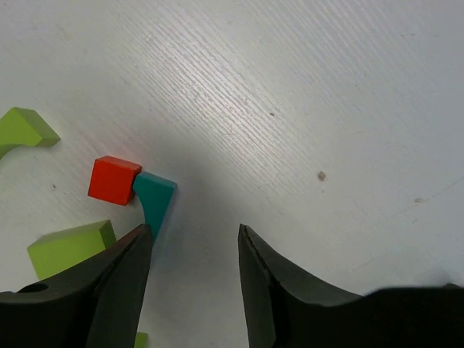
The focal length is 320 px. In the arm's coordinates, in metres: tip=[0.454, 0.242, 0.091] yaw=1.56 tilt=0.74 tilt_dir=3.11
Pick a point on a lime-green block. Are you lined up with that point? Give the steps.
Lime-green block: at (58, 250)
Going straight down, the gripper lands at: (197, 205)
Error right in the picture ~ -0.090 m
Error up in the picture ~ -0.026 m
Picture right, in the arm's axes = (cos(yaw), sin(yaw)) = (cos(1.56), sin(1.56)) = (0.011, 1.000)
Picture up, in the arm's axes = (-sin(yaw), cos(yaw)) = (-1.000, 0.011)
Move = error right * picture right + error up * picture up = -0.090 * (0.011, 1.000) + (-0.026) * (-1.000, 0.011) = (0.025, -0.090) m
New position = tip + move = (0.454, 0.242) + (0.025, -0.090) = (0.479, 0.152) m
Length of the move = sqrt(0.025**2 + (-0.090)**2) = 0.093 m
Lined up (within 0.02 m)? 0.093 >= 0.02, so no
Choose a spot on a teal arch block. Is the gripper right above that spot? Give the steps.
Teal arch block: at (155, 190)
Going straight down, the gripper lands at: (197, 205)
Error right in the picture ~ -0.025 m
Error up in the picture ~ 0.014 m
Picture right, in the arm's axes = (cos(yaw), sin(yaw)) = (cos(1.56), sin(1.56)) = (0.011, 1.000)
Picture up, in the arm's axes = (-sin(yaw), cos(yaw)) = (-1.000, 0.011)
Move = error right * picture right + error up * picture up = -0.025 * (0.011, 1.000) + 0.014 * (-1.000, 0.011) = (-0.014, -0.025) m
New position = tip + move = (0.454, 0.242) + (-0.014, -0.025) = (0.440, 0.217) m
Length of the move = sqrt((-0.014)**2 + (-0.025)**2) = 0.029 m
Lined up (within 0.02 m)? 0.029 >= 0.02, so no
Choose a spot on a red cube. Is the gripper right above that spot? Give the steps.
Red cube: at (114, 174)
Going straight down, the gripper lands at: (197, 205)
Error right in the picture ~ -0.050 m
Error up in the picture ~ 0.023 m
Picture right, in the arm's axes = (cos(yaw), sin(yaw)) = (cos(1.56), sin(1.56)) = (0.011, 1.000)
Picture up, in the arm's axes = (-sin(yaw), cos(yaw)) = (-1.000, 0.011)
Move = error right * picture right + error up * picture up = -0.050 * (0.011, 1.000) + 0.023 * (-1.000, 0.011) = (-0.024, -0.050) m
New position = tip + move = (0.454, 0.242) + (-0.024, -0.050) = (0.430, 0.192) m
Length of the move = sqrt((-0.024)**2 + (-0.050)**2) = 0.055 m
Lined up (within 0.02 m)? 0.055 >= 0.02, so no
